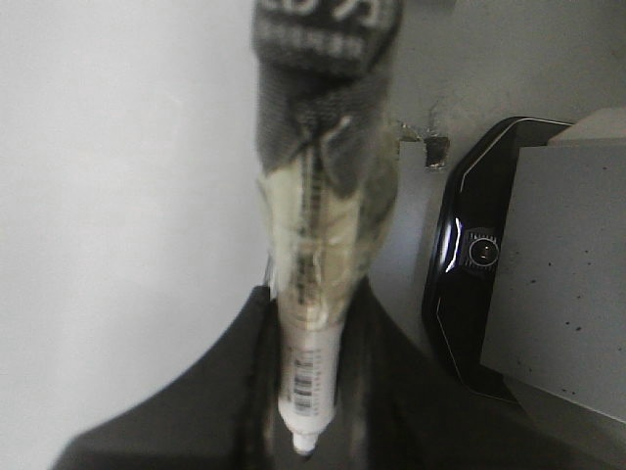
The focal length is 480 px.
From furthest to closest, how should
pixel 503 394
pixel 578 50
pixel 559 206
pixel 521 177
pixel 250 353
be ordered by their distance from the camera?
pixel 578 50, pixel 503 394, pixel 521 177, pixel 559 206, pixel 250 353

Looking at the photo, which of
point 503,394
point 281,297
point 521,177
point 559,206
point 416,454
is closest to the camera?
point 416,454

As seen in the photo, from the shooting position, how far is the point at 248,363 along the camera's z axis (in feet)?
0.276

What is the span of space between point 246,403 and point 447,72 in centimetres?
106.1

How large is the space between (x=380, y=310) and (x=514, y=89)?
103.1 cm

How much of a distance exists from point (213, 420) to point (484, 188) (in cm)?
90.0

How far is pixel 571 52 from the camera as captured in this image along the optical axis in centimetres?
99.8

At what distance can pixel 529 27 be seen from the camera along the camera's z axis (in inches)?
39.95

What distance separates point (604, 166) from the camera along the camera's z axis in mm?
609

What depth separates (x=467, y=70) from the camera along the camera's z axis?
1028mm

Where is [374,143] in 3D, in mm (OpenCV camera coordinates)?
(11, -13, 91)

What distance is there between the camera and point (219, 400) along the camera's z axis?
0.233ft

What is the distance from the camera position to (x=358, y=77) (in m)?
0.081

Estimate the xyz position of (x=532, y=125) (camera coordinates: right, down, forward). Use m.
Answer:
(0.397, -0.159, 0.877)

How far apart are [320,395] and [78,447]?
0.228 ft

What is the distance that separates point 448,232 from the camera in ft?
3.096

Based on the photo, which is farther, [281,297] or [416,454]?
[281,297]

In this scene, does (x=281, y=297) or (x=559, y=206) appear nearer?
(x=281, y=297)

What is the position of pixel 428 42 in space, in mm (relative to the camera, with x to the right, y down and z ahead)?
(249, -369, 1043)

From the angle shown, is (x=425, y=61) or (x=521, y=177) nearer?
(x=521, y=177)

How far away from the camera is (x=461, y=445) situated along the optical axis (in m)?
0.063

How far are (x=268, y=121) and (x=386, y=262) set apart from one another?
96.5 cm
